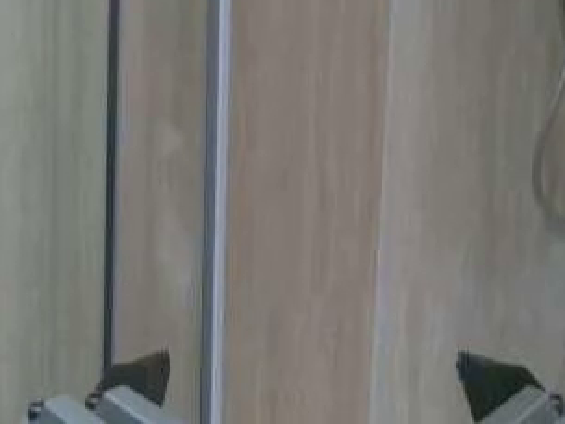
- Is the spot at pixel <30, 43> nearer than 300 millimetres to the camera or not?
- no
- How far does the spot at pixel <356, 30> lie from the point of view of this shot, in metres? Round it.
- 1.18 metres from the camera.
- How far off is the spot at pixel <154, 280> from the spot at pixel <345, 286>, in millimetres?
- Around 820 millimetres.
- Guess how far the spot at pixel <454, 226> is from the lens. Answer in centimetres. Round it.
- 114 centimetres, roughly.
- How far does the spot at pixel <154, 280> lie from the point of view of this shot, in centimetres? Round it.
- The camera is 43 centimetres from the spot at pixel <154, 280>.
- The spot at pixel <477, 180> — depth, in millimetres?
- 1105 millimetres from the camera.
